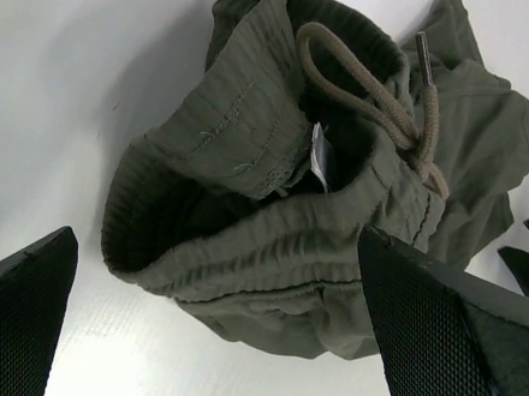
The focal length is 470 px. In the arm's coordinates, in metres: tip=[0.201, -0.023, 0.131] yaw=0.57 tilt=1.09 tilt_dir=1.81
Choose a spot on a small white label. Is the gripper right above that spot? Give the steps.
Small white label: pixel (320, 156)
Going straight down, the gripper lands at: (96, 234)
Offset right in the picture ≈ 0.056 m
Offset up in the picture ≈ 0.030 m
Picture right, in the arm's axes = (cos(yaw), sin(yaw)) = (cos(0.57), sin(0.57)) = (0.842, 0.540)
Picture up, in the arm's axes = (-sin(yaw), cos(yaw)) = (-0.540, 0.842)
Move = offset right × picture right + offset up × picture up = 0.056 × (0.842, 0.540) + 0.030 × (-0.540, 0.842) = (0.031, 0.056) m
New position = tip + move = (0.201, -0.023) + (0.031, 0.056) = (0.232, 0.033) m
Distance to move = √(0.031² + 0.056²) = 0.064 m
Lined up (within 0.02 m)? 0.064 ≥ 0.02, so no
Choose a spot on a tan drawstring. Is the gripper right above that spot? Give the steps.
Tan drawstring: pixel (362, 93)
Going straight down, the gripper lands at: (96, 234)
Offset right in the picture ≈ 0.079 m
Offset up in the picture ≈ 0.060 m
Picture right, in the arm's axes = (cos(yaw), sin(yaw)) = (cos(0.57), sin(0.57)) = (0.842, 0.540)
Picture up, in the arm's axes = (-sin(yaw), cos(yaw)) = (-0.540, 0.842)
Move = offset right × picture right + offset up × picture up = 0.079 × (0.842, 0.540) + 0.060 × (-0.540, 0.842) = (0.034, 0.093) m
New position = tip + move = (0.201, -0.023) + (0.034, 0.093) = (0.235, 0.070) m
Distance to move = √(0.034² + 0.093²) = 0.099 m
Lined up (within 0.02 m)? 0.099 ≥ 0.02, so no
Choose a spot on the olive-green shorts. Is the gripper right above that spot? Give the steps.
Olive-green shorts: pixel (314, 237)
Going straight down, the gripper lands at: (96, 234)
Offset right in the picture ≈ 0.061 m
Offset up in the picture ≈ -0.002 m
Picture right, in the arm's axes = (cos(yaw), sin(yaw)) = (cos(0.57), sin(0.57)) = (0.842, 0.540)
Picture up, in the arm's axes = (-sin(yaw), cos(yaw)) = (-0.540, 0.842)
Move = offset right × picture right + offset up × picture up = 0.061 × (0.842, 0.540) + (-0.002) × (-0.540, 0.842) = (0.052, 0.031) m
New position = tip + move = (0.201, -0.023) + (0.052, 0.031) = (0.253, 0.008) m
Distance to move = √(0.052² + 0.031²) = 0.061 m
Lined up (within 0.02 m)? 0.061 ≥ 0.02, so no
